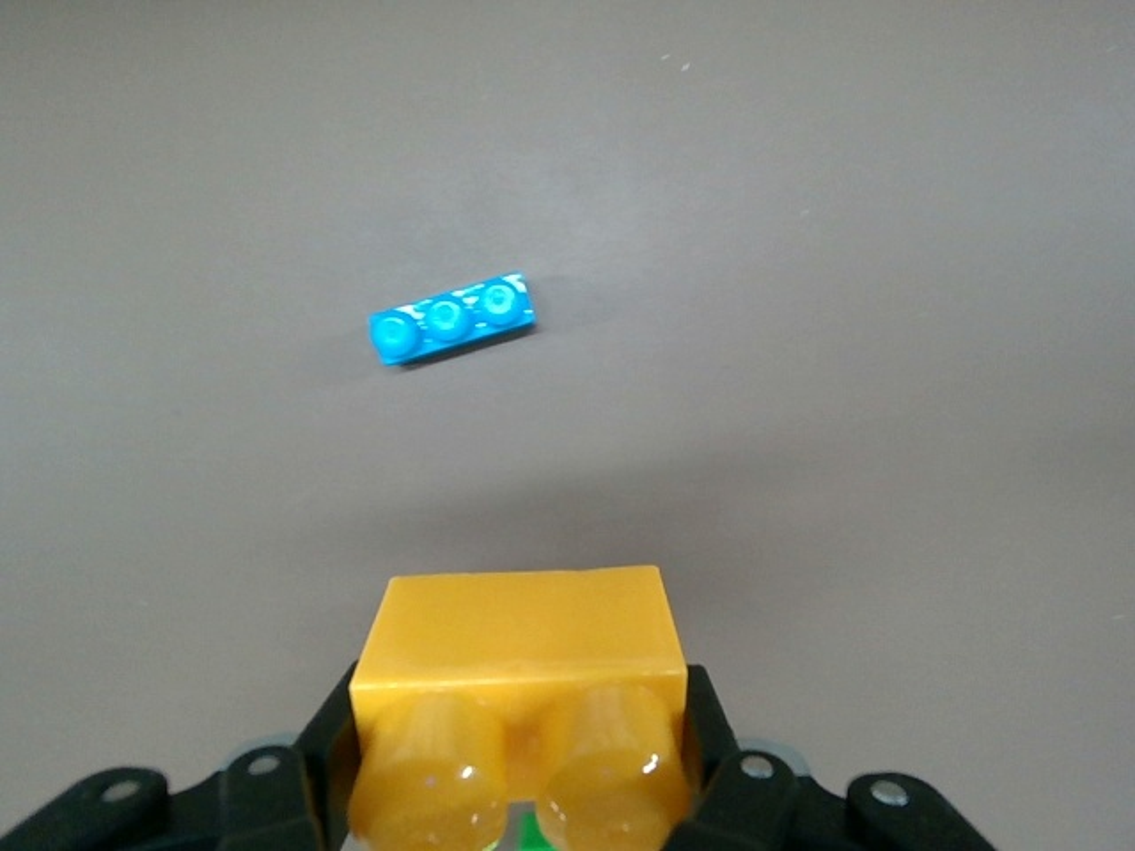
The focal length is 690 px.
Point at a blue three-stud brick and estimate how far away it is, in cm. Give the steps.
Position in the image: (490, 309)
Edge pixels: (372, 343), (529, 297)
Span in pixels = √((529 − 372)² + (343 − 297)²) = 164 px
True span ≈ 9.3 cm
Distance = focal length × true span / span in pixels = 690 × 9.3 / 164 = 39.1 cm
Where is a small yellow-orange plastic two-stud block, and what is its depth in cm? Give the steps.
Position in the image: (506, 687)
Edge pixels: (353, 708), (683, 708)
Span in pixels = 683 − 353 = 330 px
True span ≈ 6.2 cm
Distance = focal length × true span / span in pixels = 690 × 6.2 / 330 = 13.0 cm
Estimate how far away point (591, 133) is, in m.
0.436
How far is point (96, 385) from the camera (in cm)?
44.3
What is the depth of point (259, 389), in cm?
44.7
